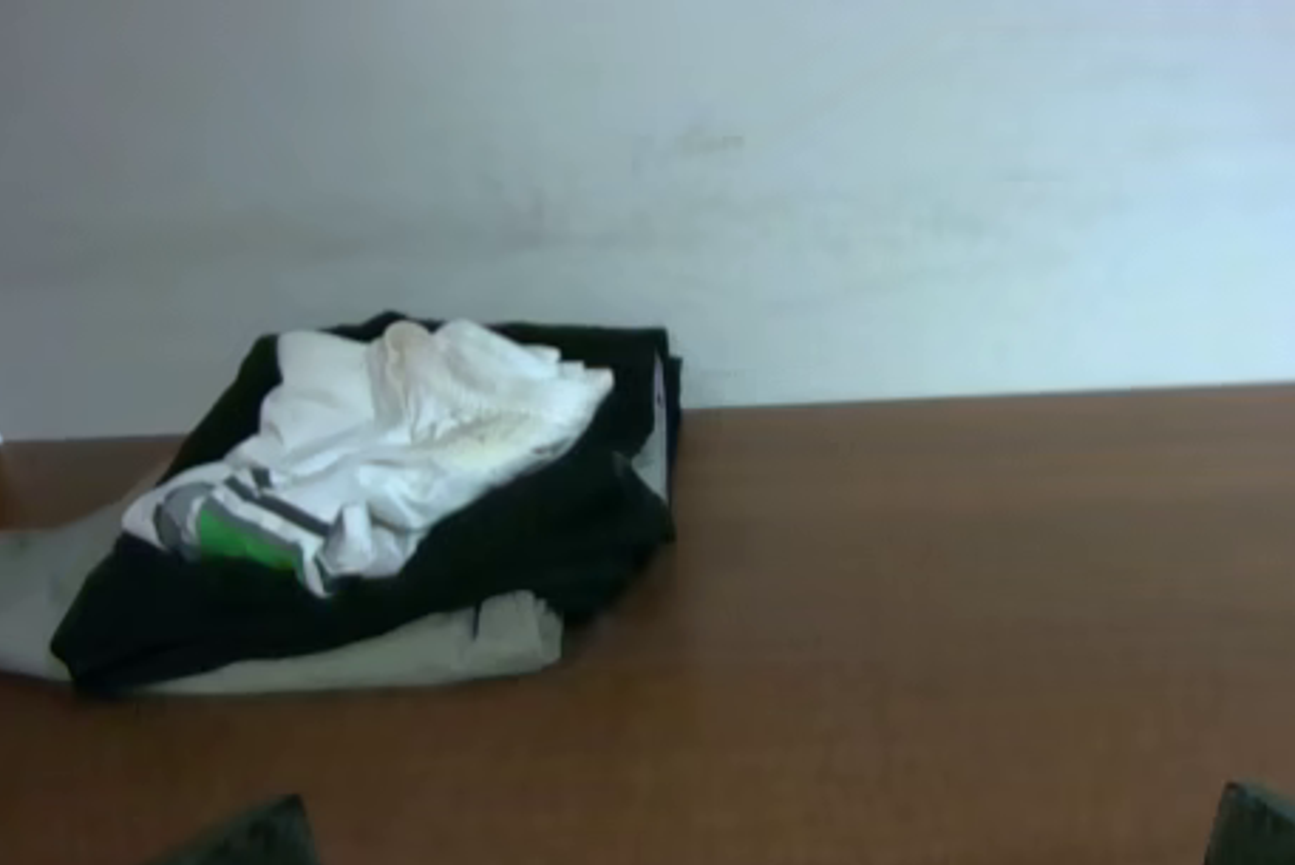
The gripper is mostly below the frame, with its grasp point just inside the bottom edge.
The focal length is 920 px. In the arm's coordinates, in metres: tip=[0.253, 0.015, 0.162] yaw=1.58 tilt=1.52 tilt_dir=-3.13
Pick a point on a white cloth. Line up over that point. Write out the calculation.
White cloth: at (412, 415)
Spot straight below the gripper: below the picture
Error right in the picture ≈ -0.186 m
Error up in the picture ≈ 0.365 m
Picture right, in the arm's axes = (cos(yaw), sin(yaw)) = (cos(1.58), sin(1.58)) = (-0.009, 1.000)
Picture up, in the arm's axes = (-sin(yaw), cos(yaw)) = (-1.000, -0.009)
Move = error right · picture right + error up · picture up = -0.186 · (-0.009, 1.000) + 0.365 · (-1.000, -0.009) = (-0.363, -0.189) m
New position = tip + move = (0.253, 0.015) + (-0.363, -0.189) = (-0.110, -0.174) m
Length of the move = √((-0.363)² + (-0.189)²) = 0.409 m
Lined up to begin with (within 0.02 m)? 0.409 ≥ 0.02, so no
